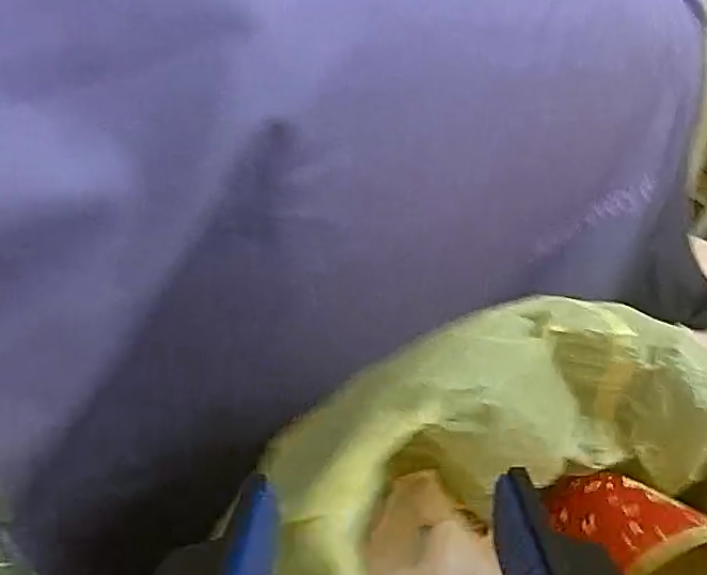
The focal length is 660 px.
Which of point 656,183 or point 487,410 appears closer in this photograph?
point 487,410

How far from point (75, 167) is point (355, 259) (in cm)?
13.5

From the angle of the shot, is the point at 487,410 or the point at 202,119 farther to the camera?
the point at 202,119

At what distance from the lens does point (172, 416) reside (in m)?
0.267

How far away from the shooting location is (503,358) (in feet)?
0.645

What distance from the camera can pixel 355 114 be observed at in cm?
26.5

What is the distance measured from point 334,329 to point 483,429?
0.137 m

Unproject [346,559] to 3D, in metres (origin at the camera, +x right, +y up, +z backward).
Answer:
(-0.002, -0.069, -0.157)

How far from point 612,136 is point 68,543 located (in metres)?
0.541

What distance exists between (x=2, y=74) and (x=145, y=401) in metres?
0.138

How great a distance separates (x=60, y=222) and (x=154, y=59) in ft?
0.211

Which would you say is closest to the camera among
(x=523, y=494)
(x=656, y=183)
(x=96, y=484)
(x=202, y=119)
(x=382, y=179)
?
(x=523, y=494)

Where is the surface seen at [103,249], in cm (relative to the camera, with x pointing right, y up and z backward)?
(-8.7, 1.4, -21.7)

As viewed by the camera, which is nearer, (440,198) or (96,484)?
(96,484)

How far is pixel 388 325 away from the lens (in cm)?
34.9

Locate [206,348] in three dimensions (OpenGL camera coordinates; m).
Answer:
(-0.060, -0.024, -0.262)

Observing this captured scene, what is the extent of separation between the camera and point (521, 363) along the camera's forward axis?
19.8cm

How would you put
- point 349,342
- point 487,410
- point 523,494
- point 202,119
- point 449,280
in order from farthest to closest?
point 449,280 → point 349,342 → point 202,119 → point 487,410 → point 523,494

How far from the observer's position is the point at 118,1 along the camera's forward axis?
0.203 m

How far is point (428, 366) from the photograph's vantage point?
194mm

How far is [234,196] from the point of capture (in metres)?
0.237

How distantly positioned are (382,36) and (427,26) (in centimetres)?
3.6

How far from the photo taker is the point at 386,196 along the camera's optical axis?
0.299 m
